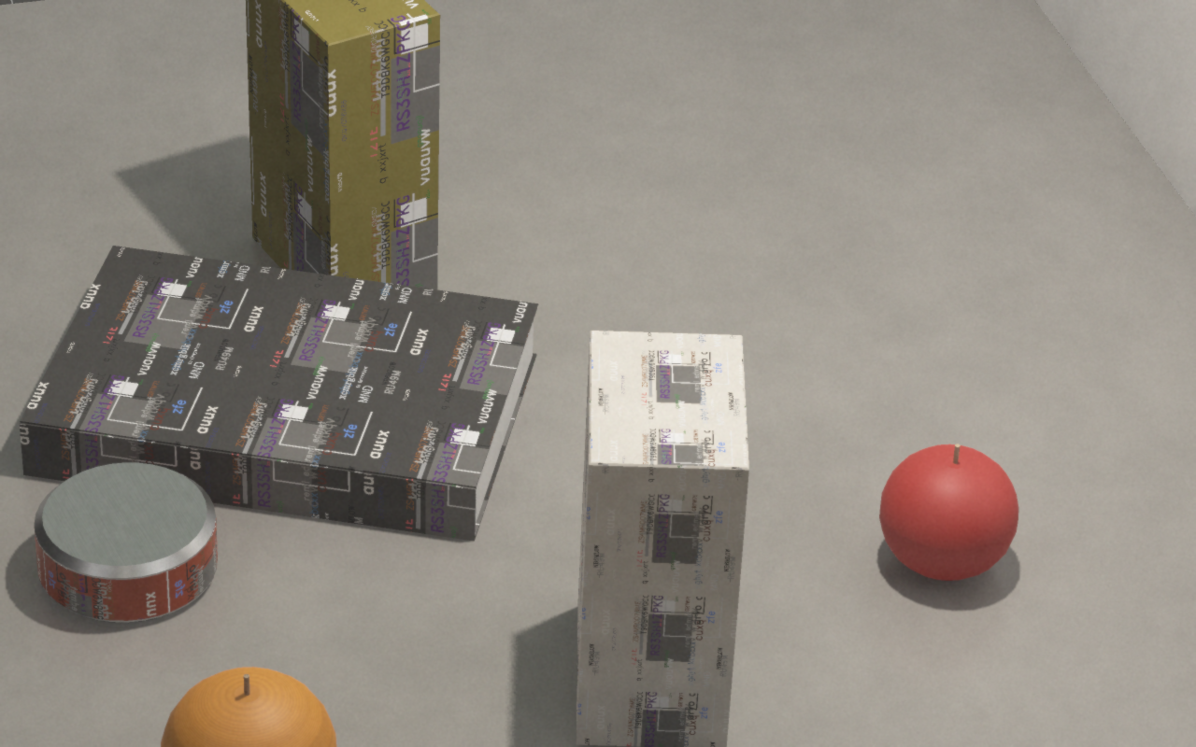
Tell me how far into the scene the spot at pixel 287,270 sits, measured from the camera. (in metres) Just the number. 1.76
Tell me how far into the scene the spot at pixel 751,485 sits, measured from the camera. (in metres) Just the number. 1.68
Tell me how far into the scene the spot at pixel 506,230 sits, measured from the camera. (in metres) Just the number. 1.85
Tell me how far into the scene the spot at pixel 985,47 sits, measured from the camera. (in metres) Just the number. 2.03
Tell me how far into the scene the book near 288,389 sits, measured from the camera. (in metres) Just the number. 1.68
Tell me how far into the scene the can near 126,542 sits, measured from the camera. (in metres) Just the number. 1.57
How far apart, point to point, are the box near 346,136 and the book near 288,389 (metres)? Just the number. 0.14
